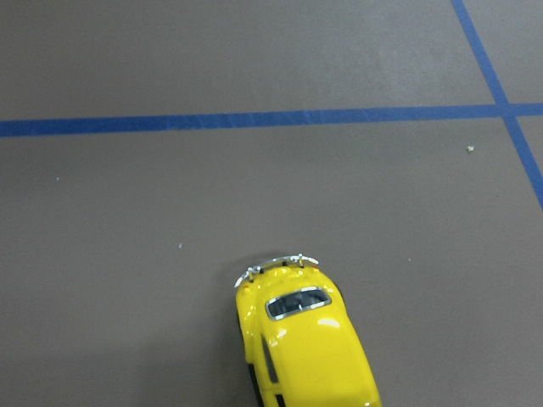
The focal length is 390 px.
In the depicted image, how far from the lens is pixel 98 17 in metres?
0.241

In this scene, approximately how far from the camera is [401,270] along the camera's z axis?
0.203 m

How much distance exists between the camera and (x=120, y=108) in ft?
0.713

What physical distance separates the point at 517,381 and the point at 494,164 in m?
0.122

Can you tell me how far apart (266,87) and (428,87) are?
4.23 inches

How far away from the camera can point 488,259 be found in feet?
0.699

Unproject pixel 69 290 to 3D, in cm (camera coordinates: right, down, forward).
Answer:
(-9.2, 4.0, 17.7)

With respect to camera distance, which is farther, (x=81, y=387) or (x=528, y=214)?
(x=528, y=214)

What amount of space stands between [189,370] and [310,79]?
7.01 inches

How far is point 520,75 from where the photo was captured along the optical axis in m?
0.272

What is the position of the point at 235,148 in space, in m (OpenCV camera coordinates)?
(-0.020, -0.030, 0.218)

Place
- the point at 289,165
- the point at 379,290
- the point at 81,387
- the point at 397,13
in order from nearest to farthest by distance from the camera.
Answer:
the point at 81,387
the point at 379,290
the point at 289,165
the point at 397,13

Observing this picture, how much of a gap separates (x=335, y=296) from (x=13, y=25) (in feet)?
0.784

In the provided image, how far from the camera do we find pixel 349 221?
0.210 metres

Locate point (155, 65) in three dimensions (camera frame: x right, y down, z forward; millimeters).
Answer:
(-69, -81, 232)

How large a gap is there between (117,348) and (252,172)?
0.352 feet

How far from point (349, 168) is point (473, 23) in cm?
16.6

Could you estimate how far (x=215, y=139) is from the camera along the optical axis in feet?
0.717

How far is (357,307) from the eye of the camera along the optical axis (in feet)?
0.632

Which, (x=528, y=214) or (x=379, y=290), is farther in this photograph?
(x=528, y=214)

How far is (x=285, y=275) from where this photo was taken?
0.171m

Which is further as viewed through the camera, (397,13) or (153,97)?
(397,13)

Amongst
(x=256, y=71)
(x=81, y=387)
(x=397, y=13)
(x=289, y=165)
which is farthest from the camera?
(x=397, y=13)
